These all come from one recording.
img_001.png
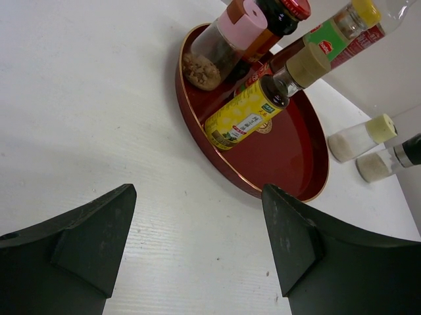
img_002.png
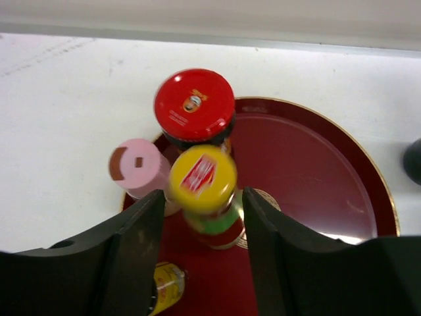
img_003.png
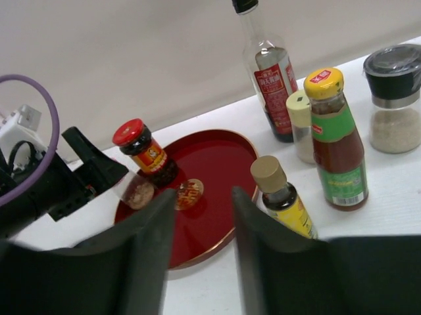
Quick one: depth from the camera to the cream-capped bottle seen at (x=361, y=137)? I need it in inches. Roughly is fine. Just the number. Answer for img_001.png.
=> 19
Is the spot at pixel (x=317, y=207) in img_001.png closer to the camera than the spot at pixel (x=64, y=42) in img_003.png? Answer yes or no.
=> yes
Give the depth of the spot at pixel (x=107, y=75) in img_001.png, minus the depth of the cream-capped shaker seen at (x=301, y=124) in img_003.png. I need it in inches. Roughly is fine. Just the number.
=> -4
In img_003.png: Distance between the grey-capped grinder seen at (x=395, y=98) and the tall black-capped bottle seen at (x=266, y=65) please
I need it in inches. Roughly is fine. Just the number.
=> 6
